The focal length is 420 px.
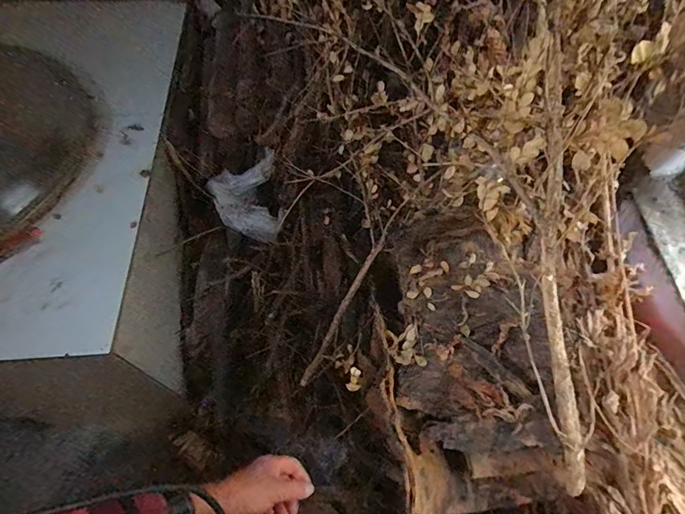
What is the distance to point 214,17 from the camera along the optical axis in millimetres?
1137

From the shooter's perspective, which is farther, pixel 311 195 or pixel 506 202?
pixel 311 195

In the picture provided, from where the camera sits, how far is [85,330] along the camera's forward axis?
1.063 metres

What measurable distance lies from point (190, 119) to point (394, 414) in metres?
0.953

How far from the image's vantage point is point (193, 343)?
1.031 metres

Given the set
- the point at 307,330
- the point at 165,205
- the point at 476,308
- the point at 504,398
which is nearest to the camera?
the point at 504,398

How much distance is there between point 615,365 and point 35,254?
0.991m

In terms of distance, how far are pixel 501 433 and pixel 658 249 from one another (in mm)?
448

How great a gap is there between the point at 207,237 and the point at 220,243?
3.7 cm

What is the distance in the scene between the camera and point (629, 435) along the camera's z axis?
1.458ft

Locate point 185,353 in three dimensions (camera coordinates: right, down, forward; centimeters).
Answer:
(-38.6, 23.8, 104.3)

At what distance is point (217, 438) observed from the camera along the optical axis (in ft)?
3.297

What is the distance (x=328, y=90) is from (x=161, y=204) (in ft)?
1.851

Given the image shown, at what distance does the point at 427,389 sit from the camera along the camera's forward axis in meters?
0.558

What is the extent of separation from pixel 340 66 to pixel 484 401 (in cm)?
59.1

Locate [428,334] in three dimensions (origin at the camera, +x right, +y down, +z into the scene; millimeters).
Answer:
(121, 109, 596)

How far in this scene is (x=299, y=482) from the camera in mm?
524

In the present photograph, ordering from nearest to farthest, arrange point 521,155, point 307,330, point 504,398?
point 521,155, point 504,398, point 307,330

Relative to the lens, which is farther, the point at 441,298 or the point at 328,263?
the point at 328,263

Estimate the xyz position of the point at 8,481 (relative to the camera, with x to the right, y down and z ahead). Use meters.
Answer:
(-0.648, 0.436, 0.826)

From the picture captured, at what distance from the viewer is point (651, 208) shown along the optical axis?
731 millimetres

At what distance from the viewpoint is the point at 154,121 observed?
1049 millimetres

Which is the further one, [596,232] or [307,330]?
[307,330]
